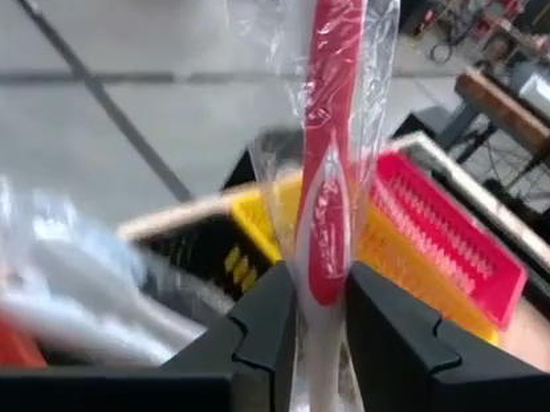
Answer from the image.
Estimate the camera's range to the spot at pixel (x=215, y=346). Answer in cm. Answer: 6.4 centimetres, roughly.
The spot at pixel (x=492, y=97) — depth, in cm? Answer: It's 131.0 centimetres away.
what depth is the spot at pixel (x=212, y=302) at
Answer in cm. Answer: 14.4 centimetres.
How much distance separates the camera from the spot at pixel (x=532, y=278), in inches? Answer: Approximately 17.6 inches.
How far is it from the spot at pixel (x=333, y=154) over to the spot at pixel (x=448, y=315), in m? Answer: Somewhere around 0.225 metres.
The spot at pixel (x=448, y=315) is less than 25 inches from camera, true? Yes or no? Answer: yes
